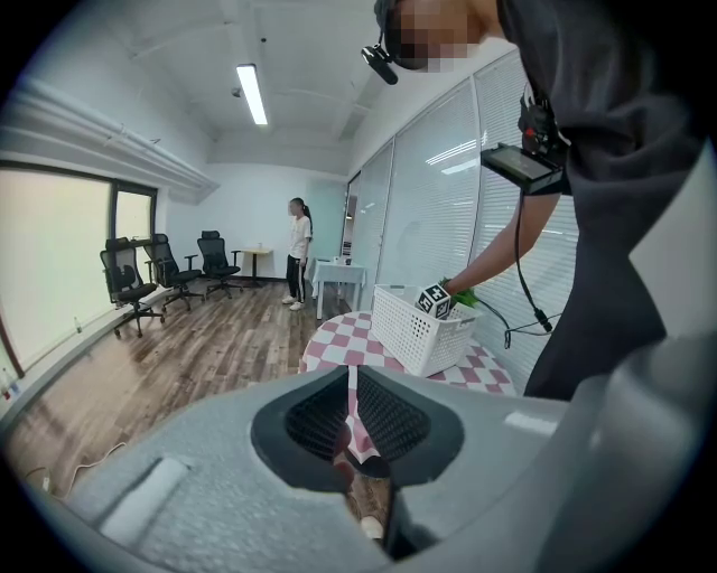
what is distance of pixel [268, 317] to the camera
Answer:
Pixel [268, 317] sits about 2.11 m away.
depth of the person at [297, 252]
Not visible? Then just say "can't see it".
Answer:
That's 2.44 m.
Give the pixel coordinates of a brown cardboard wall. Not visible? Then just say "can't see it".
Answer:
can't see it
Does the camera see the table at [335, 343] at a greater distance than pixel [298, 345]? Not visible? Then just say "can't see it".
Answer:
No
